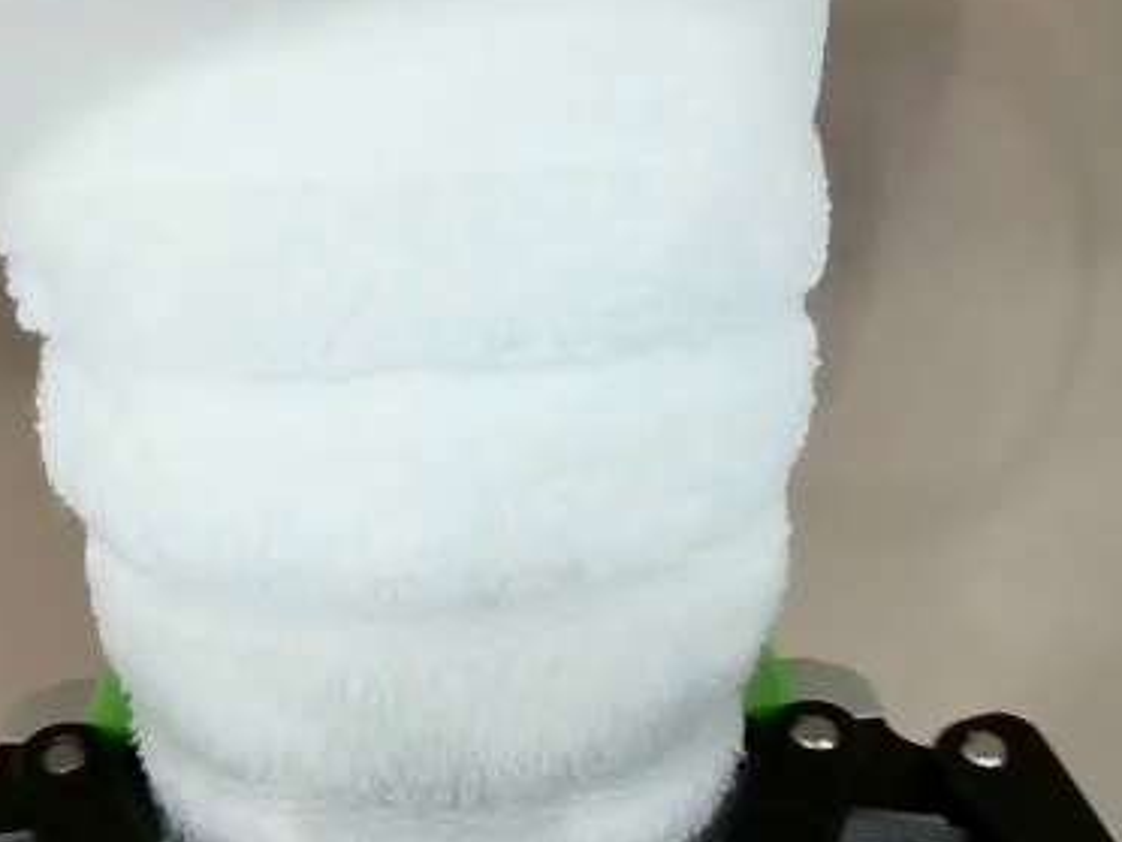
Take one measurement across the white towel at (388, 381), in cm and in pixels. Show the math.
Physical size ≈ 6.7 cm
Opposite edges: (40, 381), (809, 381)
Apparent size = 809 − 40 = 769 px
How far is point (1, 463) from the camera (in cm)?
15.2
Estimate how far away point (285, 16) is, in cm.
7.5
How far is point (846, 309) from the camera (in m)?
0.165
